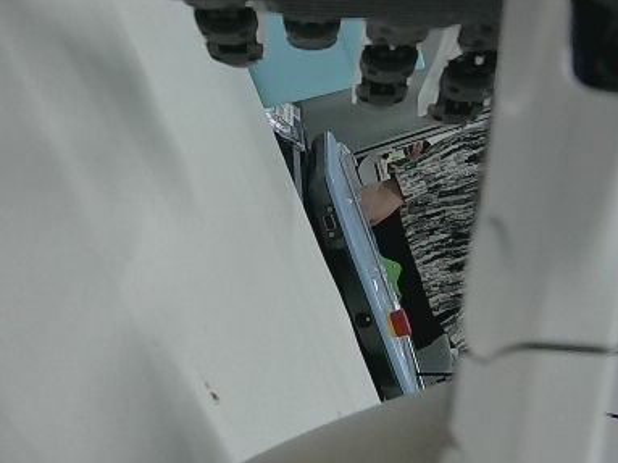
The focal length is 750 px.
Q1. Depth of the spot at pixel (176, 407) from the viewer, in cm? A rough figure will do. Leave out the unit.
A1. 23

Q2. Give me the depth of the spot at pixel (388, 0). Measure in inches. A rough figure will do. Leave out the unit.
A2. 4

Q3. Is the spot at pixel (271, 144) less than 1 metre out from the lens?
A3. Yes.

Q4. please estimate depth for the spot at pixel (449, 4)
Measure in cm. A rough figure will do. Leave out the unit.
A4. 10

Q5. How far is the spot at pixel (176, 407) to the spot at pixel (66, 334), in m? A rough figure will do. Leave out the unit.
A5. 0.06

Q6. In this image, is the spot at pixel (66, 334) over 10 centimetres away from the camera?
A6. Yes.

